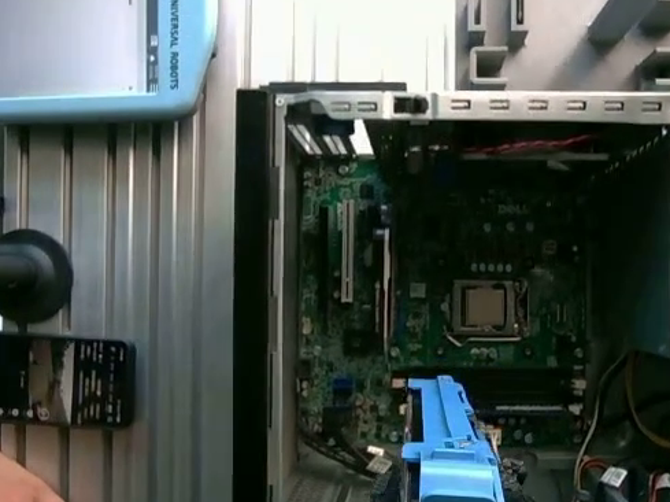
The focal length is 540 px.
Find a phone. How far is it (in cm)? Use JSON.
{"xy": [34, 379], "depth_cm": 46.8}
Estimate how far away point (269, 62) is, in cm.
47.8
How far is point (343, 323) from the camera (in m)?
0.462
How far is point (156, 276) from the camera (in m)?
0.478
